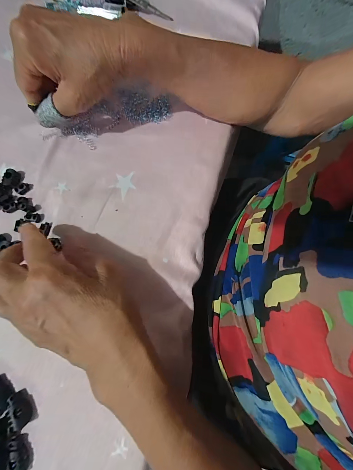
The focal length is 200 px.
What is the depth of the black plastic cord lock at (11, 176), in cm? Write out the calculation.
Opposite edges: (1, 178), (20, 178)
Real span ≈ 2.3 cm
Span in pixels = 20 - 1 = 19 px
Distance = focal length * real span / span in pixels = 200 * 2.3 / 19 = 24.2 cm
